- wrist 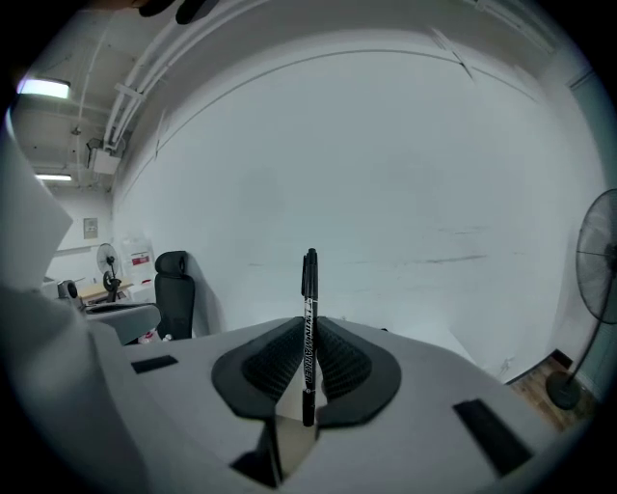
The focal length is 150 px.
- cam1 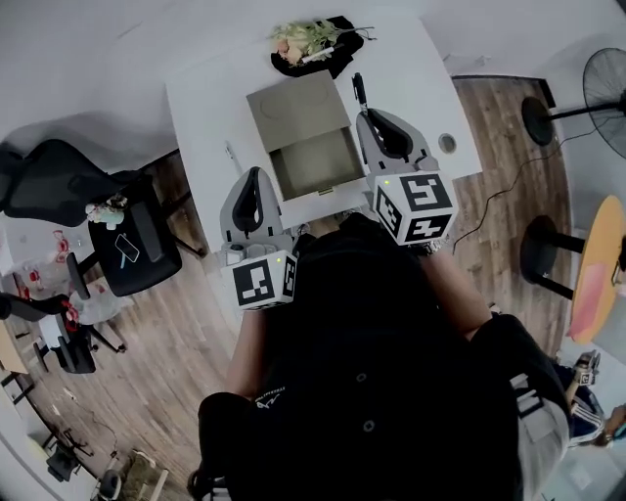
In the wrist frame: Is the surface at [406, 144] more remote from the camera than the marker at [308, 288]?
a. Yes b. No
a
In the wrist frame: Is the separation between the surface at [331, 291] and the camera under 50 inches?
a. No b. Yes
b
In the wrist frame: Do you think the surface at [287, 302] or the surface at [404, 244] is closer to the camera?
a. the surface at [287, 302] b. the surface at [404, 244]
b
